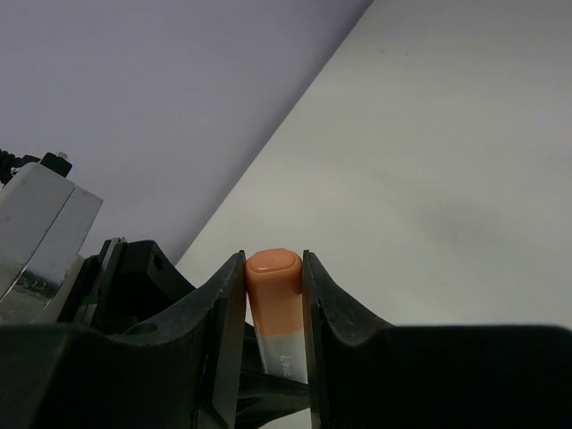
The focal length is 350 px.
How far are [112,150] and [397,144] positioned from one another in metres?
0.426

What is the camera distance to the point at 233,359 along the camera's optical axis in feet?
0.338

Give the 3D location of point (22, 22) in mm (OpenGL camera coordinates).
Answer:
(-337, 247, -445)

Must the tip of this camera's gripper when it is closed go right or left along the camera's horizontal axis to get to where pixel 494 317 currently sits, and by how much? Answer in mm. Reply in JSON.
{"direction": "right", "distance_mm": 151}

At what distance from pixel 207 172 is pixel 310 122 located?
0.215 m

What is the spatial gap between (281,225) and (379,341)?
1.433 feet

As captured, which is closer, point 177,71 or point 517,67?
point 517,67

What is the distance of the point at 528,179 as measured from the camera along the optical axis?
29.2cm

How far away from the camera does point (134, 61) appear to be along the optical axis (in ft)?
1.708

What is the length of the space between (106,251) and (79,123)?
457 mm

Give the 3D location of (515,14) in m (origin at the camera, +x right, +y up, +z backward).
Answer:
(0.249, 0.221, -0.382)

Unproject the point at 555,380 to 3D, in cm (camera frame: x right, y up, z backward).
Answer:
(2.4, -1.5, -3.1)

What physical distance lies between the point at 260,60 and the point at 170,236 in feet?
1.159

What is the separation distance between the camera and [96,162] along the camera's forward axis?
545 millimetres

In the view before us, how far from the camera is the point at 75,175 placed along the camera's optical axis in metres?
0.537

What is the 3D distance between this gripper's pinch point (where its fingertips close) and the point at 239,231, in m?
0.382

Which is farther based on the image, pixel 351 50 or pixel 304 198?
pixel 351 50

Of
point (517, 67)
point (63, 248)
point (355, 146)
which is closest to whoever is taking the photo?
point (63, 248)

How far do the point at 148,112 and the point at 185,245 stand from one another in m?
0.248

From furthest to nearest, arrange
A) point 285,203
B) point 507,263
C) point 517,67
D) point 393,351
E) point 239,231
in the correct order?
1. point 239,231
2. point 285,203
3. point 517,67
4. point 507,263
5. point 393,351

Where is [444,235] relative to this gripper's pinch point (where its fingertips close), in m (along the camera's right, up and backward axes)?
(0.147, 0.003, -0.168)

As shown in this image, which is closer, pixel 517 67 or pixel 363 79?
pixel 517 67

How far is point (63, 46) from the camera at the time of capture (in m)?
0.473

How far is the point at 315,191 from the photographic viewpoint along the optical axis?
46.0 centimetres

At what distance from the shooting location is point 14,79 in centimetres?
46.1

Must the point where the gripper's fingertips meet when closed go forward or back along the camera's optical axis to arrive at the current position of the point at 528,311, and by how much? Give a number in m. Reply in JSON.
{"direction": "forward", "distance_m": 0.087}

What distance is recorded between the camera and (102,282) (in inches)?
5.28
